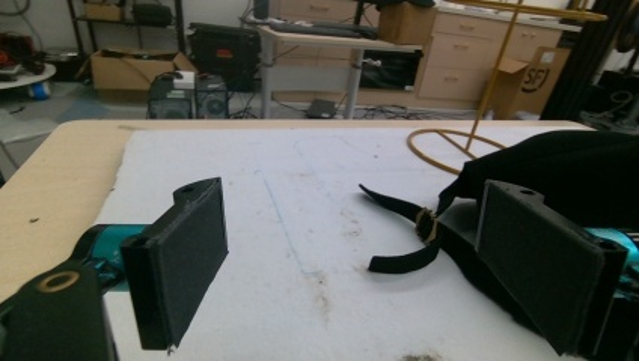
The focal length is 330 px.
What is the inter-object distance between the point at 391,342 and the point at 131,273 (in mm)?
160

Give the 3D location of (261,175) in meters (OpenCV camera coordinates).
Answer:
(-0.059, -0.005, 0.329)

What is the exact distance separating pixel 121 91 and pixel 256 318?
2451 mm

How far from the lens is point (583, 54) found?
1.218 meters

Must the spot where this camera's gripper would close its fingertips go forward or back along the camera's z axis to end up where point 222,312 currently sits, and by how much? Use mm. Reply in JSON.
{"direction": "forward", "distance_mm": 75}

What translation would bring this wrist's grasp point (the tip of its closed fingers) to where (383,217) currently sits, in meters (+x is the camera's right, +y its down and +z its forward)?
(0.047, 0.025, 0.176)

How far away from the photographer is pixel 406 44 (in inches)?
62.29

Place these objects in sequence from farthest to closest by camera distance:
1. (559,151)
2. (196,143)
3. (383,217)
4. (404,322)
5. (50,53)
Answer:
(50,53), (196,143), (383,217), (559,151), (404,322)

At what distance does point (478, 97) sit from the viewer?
3.067 meters

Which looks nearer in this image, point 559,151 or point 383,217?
point 559,151

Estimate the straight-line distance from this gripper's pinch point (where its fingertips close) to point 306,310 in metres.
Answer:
0.111

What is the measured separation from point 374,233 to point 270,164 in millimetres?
141

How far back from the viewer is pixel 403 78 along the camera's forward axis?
286.7cm

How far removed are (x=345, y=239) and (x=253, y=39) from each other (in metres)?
2.610

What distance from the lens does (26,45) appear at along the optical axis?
7.299 ft

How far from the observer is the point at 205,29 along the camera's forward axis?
2.510 meters

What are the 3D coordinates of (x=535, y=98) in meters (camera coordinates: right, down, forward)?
(1.816, -0.692, 2.731)

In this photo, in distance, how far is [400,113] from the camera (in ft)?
9.158

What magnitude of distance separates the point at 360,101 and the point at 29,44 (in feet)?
8.035

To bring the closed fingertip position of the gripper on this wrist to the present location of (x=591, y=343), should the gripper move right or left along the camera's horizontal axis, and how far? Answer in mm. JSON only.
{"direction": "right", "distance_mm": 45}

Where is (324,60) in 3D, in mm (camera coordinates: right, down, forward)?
(39, -945, 2576)

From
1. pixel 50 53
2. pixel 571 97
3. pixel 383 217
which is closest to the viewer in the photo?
pixel 383 217

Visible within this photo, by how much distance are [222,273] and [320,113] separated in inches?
88.42

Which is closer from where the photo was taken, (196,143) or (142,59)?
(196,143)

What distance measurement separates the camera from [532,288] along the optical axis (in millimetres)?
78

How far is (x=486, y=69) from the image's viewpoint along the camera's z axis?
294.2 cm

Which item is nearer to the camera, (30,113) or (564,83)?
(564,83)
